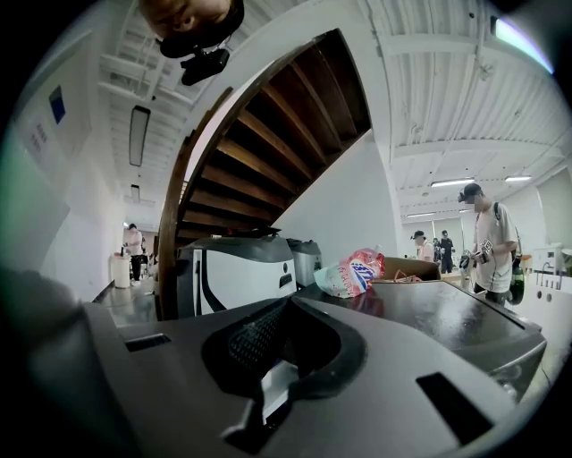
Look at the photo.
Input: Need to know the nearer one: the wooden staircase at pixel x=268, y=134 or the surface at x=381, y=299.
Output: the surface at x=381, y=299
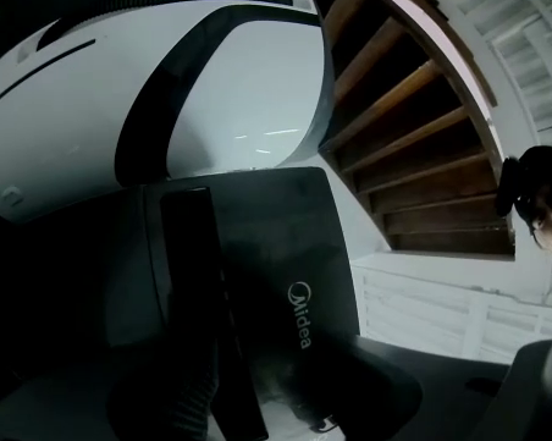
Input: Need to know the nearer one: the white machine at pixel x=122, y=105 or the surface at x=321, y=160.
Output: the white machine at pixel x=122, y=105
